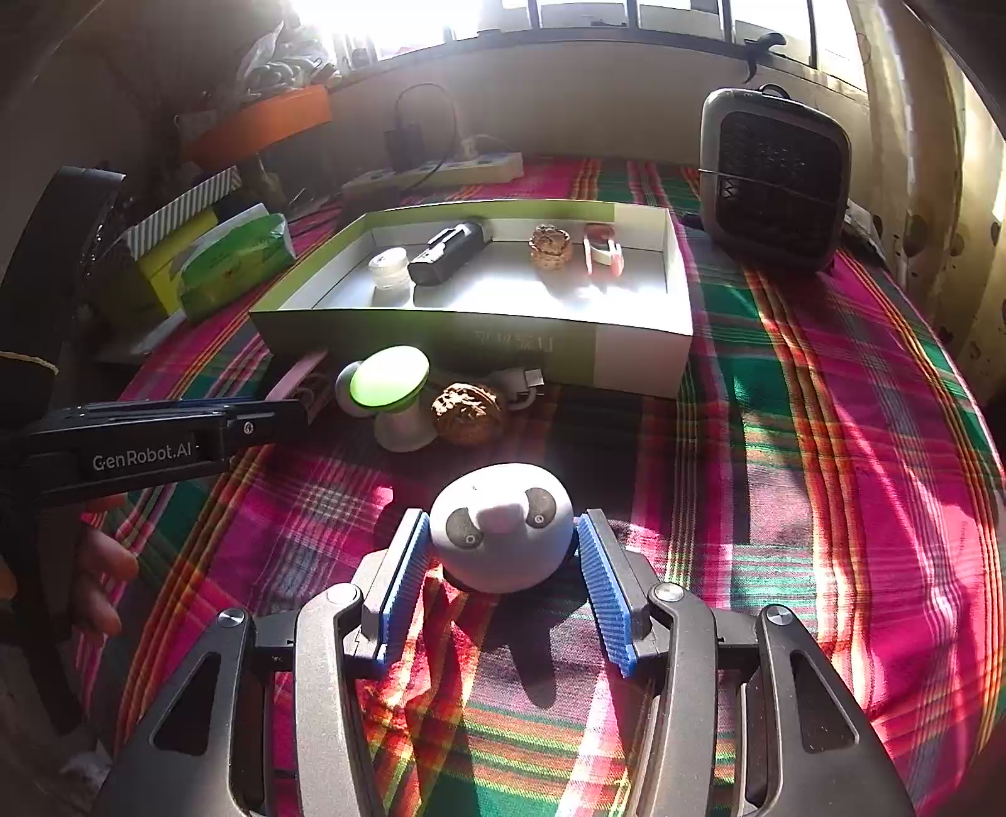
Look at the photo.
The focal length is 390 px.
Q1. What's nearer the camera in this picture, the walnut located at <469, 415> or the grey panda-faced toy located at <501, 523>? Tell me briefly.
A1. the grey panda-faced toy

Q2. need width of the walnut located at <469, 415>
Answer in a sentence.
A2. It measures about 28 mm.

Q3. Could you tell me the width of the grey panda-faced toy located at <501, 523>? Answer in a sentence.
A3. My estimate is 43 mm.

